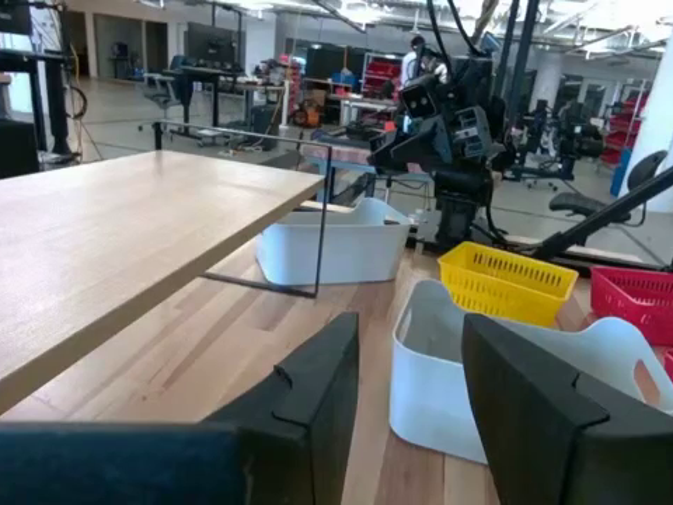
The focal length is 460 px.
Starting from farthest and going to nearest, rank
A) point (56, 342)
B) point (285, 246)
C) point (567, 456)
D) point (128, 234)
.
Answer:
point (285, 246) → point (128, 234) → point (56, 342) → point (567, 456)

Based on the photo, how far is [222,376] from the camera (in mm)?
398

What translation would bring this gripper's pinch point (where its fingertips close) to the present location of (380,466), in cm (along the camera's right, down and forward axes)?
(1.1, 12.9, 20.6)

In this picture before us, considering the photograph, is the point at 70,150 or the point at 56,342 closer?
the point at 56,342

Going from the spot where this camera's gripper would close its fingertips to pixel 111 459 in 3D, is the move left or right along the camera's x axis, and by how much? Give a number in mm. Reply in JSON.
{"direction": "left", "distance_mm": 37}

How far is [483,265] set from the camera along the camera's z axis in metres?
0.612

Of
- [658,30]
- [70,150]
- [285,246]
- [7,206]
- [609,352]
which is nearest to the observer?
[7,206]

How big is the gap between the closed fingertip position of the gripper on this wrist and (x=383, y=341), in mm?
369

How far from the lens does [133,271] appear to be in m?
0.232

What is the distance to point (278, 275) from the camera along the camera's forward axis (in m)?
0.570

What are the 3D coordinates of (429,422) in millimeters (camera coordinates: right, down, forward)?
(68, 123, 321)

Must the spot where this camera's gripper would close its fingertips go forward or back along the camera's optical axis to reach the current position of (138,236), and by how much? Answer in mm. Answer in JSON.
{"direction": "forward", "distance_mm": 170}

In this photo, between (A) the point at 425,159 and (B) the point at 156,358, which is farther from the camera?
(A) the point at 425,159

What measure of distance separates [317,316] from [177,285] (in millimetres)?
282

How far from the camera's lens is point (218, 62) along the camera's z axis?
383.3 centimetres

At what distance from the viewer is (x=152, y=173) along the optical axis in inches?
16.79

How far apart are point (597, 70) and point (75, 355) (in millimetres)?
4157

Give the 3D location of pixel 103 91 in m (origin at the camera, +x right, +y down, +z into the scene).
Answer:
(-2.002, -1.386, 4.096)

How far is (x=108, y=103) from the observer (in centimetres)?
409.8

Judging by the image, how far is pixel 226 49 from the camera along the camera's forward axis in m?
3.801

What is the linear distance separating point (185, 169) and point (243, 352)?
0.185 metres

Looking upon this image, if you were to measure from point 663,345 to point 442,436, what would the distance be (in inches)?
14.60

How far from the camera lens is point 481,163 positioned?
2.174ft

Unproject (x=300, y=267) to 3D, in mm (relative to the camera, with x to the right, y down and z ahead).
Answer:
(-43, 18, 568)

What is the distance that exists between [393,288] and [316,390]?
0.536m

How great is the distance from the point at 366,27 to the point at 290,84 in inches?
30.99

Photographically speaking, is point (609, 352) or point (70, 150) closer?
point (609, 352)
